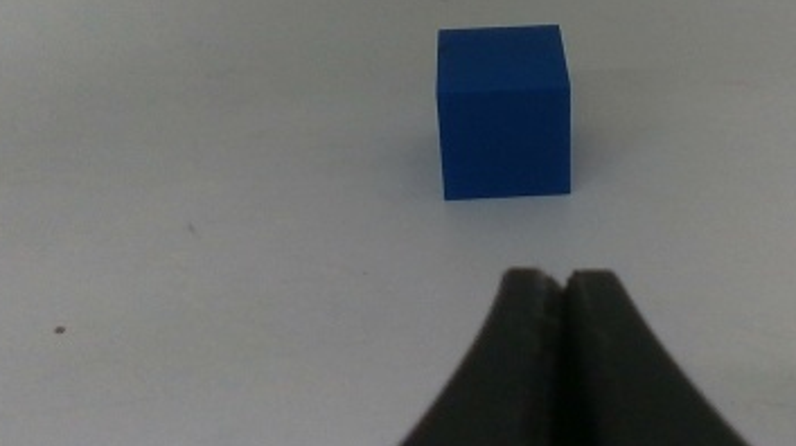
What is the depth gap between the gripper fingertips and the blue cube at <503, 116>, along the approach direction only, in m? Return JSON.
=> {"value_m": 0.254}
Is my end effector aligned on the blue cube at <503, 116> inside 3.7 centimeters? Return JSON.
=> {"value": false}
